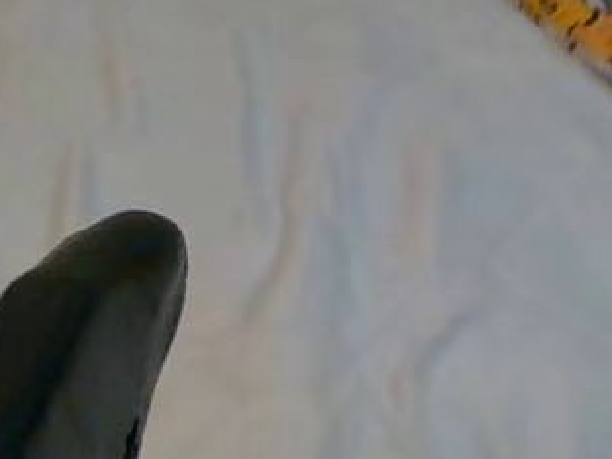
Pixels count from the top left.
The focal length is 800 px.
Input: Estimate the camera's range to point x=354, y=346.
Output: 0.346 meters
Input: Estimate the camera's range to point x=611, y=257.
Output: 0.401 meters
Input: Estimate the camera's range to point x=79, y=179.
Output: 0.445 meters
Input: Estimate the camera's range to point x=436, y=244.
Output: 0.405 meters
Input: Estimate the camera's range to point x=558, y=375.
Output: 0.339 meters
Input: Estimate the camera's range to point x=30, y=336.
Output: 0.070 meters
